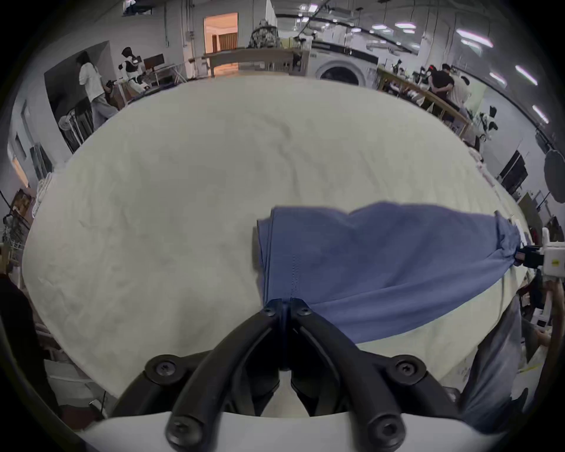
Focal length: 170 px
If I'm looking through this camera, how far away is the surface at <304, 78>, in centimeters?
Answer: ~58.7 cm
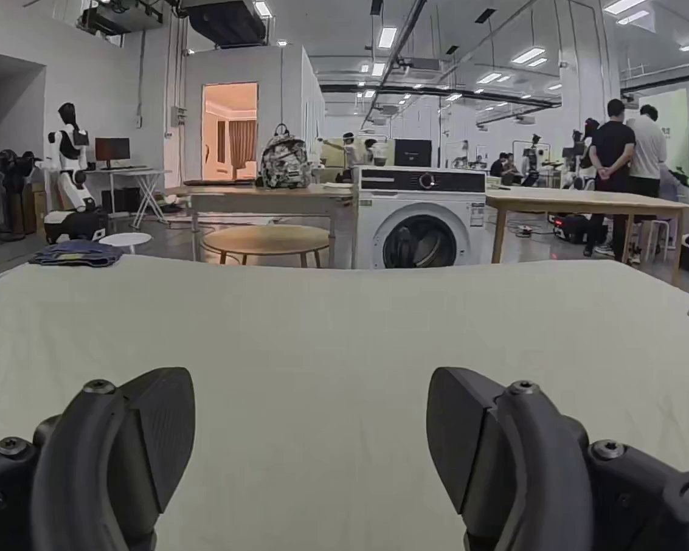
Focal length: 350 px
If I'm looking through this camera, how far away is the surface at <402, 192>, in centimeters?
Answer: ~146.3 cm
